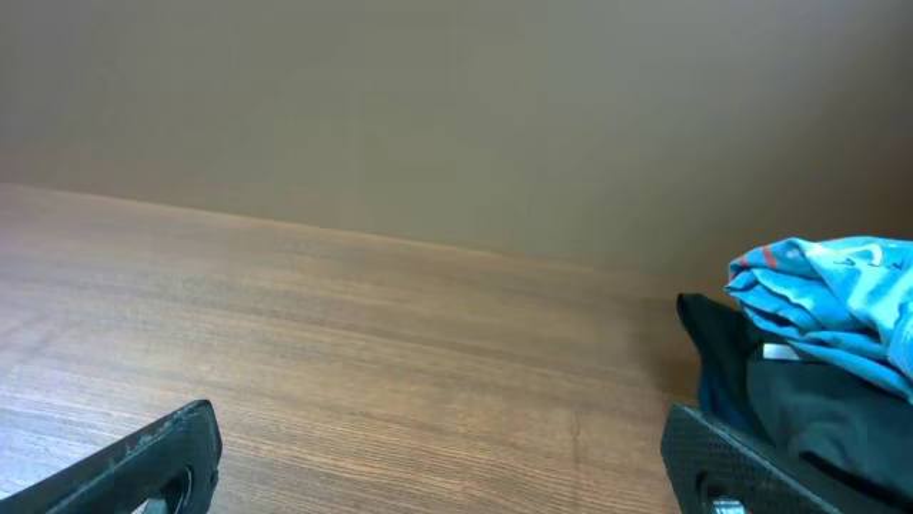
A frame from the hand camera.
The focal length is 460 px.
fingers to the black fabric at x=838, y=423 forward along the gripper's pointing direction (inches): 5
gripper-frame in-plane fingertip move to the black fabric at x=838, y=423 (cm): right 21 / down 12
